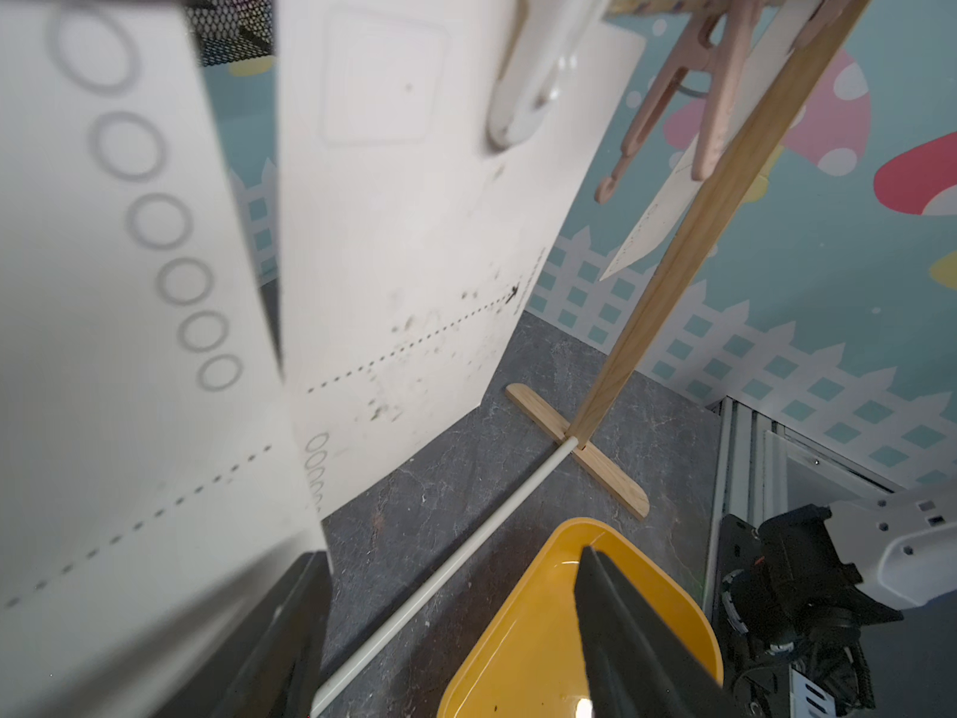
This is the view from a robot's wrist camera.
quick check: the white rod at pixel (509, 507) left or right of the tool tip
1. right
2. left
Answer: 1
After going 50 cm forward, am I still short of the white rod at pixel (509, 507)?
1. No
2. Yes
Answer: 1
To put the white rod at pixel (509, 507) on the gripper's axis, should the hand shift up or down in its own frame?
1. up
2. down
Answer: 2
